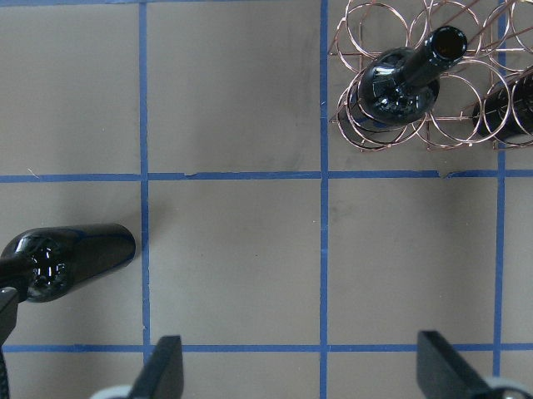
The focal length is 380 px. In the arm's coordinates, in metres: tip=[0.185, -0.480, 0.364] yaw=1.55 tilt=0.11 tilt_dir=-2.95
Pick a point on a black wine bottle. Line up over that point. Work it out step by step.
Black wine bottle: at (45, 261)
Going straight down, the gripper lands at: (284, 244)
Gap right in the image: about -0.221 m
Gap up in the image: about 0.008 m (measured parallel to the ground, though from here the point appears below the landing spot)
Image right, in the arm's axes = (cos(yaw), sin(yaw)) = (cos(1.55), sin(1.55)) = (0.021, 1.000)
Image up, in the arm's axes = (-sin(yaw), cos(yaw)) = (-1.000, 0.021)
Move = gap right * image right + gap up * image up = -0.221 * (0.021, 1.000) + 0.008 * (-1.000, 0.021) = (-0.013, -0.221) m
New position = tip + move = (0.185, -0.480) + (-0.013, -0.221) = (0.172, -0.701) m
Distance to move = sqrt((-0.013)^2 + (-0.221)^2) = 0.221 m
Already lined up (within 0.02 m)? 0.221 >= 0.02, so no
